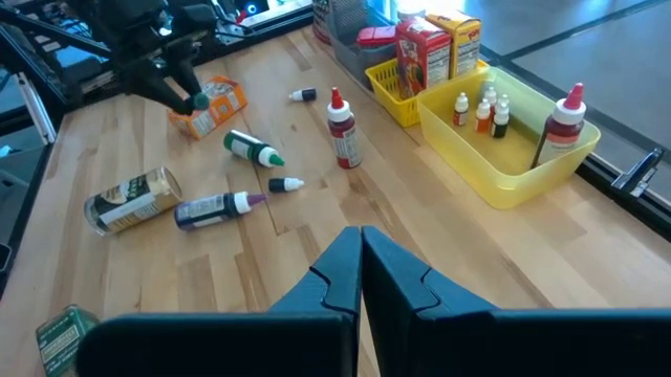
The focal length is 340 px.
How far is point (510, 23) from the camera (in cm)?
233.0
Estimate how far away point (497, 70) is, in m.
0.461
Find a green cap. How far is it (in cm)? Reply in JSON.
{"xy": [276, 160], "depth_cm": 48.7}
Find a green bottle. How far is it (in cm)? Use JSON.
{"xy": [247, 147], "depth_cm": 50.2}
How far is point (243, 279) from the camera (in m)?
0.393
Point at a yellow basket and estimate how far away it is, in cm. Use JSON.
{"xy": [488, 168], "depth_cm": 35.8}
